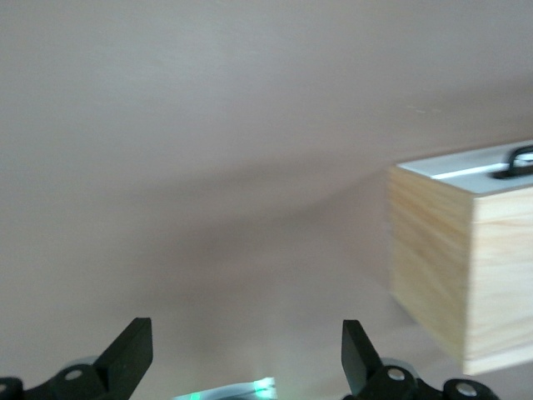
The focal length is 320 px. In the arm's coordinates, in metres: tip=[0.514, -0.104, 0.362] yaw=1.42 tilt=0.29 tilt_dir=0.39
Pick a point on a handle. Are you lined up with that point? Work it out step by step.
Handle: at (513, 171)
Where the gripper would land: (226, 169)
Gap right in the image: about 0.356 m
Gap up in the image: about 0.013 m
Image right, in the arm's axes = (cos(yaw), sin(yaw)) = (cos(1.42), sin(1.42)) = (0.150, 0.989)
Image up, in the arm's axes = (-sin(yaw), cos(yaw)) = (-0.989, 0.150)
Move = gap right * image right + gap up * image up = 0.356 * (0.150, 0.989) + 0.013 * (-0.989, 0.150) = (0.041, 0.354) m
New position = tip + move = (0.514, -0.104) + (0.041, 0.354) = (0.555, 0.250) m
Length of the move = sqrt(0.041^2 + 0.354^2) = 0.356 m
Lined up (within 0.02 m)? 0.356 >= 0.02, so no
